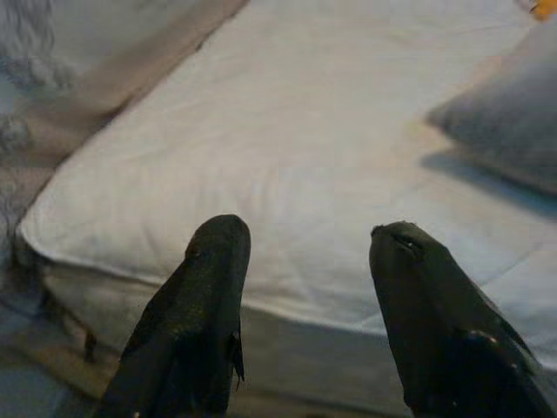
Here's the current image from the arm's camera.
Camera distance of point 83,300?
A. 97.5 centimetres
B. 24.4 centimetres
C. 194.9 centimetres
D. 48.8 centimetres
D.
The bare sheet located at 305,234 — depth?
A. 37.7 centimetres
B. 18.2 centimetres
A.
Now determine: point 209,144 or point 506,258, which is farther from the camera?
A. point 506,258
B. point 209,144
B.
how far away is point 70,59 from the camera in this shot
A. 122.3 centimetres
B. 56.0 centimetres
B.
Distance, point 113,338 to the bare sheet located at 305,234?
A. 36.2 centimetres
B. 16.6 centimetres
A.
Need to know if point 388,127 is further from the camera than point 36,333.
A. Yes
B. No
B.
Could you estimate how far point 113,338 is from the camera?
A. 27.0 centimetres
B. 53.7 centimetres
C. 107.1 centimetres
B.
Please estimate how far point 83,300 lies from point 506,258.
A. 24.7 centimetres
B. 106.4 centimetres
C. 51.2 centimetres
C.
